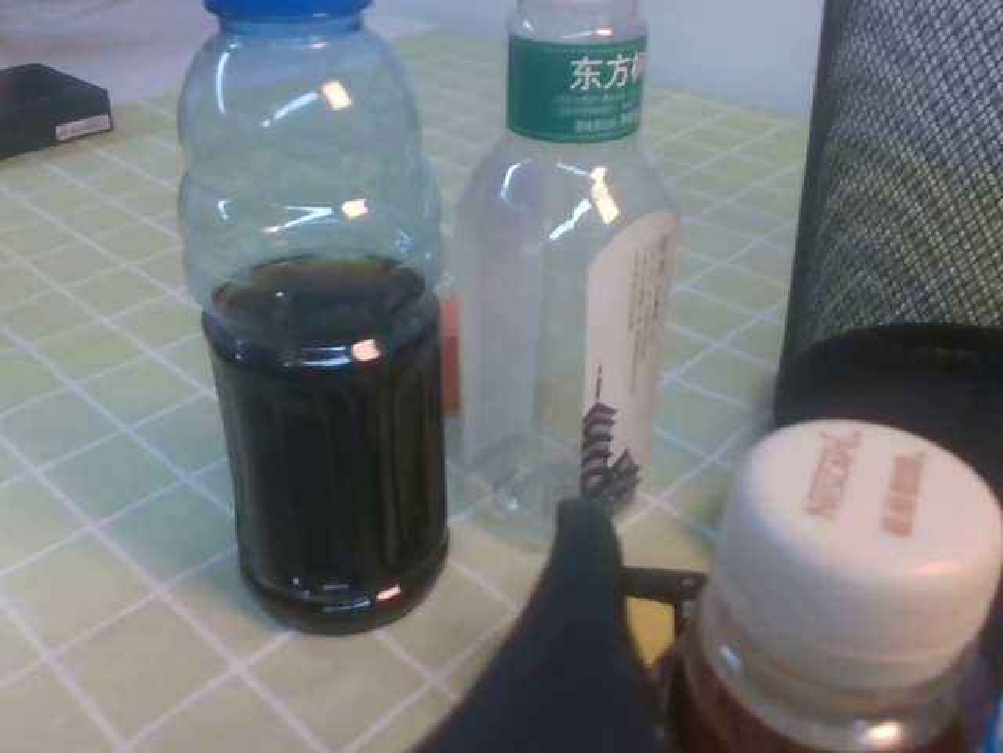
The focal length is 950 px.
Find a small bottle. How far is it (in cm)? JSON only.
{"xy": [566, 215], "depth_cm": 27.5}
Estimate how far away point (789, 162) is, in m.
0.69
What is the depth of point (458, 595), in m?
0.32
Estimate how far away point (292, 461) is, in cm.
27.0
